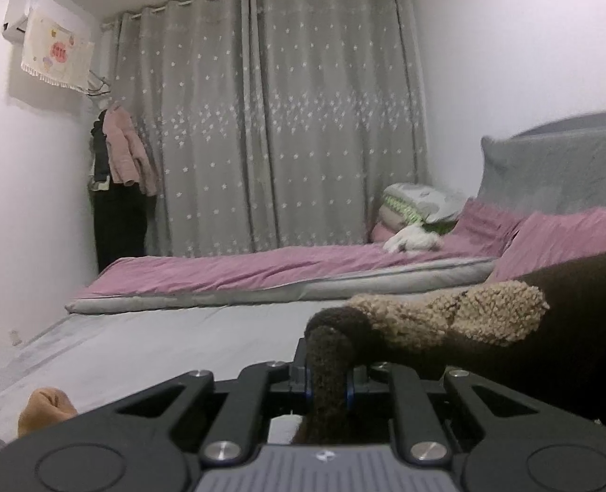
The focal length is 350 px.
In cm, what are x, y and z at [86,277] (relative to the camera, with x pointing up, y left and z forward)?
(-21.0, 165.1, 228.0)

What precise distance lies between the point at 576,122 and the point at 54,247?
296.5cm

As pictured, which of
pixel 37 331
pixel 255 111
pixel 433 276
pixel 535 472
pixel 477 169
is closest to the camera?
pixel 535 472

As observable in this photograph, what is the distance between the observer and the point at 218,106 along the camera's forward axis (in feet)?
8.392

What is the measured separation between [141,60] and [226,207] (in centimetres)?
155.4

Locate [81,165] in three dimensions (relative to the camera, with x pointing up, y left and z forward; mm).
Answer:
(658, 1763, 2321)

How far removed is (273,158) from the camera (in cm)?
263.2

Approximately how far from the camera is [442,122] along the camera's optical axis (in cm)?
245.5

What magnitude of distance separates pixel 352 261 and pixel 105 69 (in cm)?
279.2

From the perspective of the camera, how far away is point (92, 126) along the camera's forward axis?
2454mm

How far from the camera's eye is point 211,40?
2494 mm

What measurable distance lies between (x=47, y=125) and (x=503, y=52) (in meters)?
2.896

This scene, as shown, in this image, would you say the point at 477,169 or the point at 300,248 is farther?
the point at 477,169

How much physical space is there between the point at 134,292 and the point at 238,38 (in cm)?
226.0

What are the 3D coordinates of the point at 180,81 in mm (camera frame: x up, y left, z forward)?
(1359, 1021, 2524)

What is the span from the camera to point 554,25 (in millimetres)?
1024

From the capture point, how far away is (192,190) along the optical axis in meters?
2.636

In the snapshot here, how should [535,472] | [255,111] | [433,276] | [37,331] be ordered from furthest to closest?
[255,111], [37,331], [433,276], [535,472]

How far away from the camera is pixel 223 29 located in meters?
2.489

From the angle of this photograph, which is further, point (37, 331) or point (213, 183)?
point (213, 183)

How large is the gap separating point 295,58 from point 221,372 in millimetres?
2530

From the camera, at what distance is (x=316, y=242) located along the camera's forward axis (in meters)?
2.724

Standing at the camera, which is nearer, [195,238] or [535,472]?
[535,472]
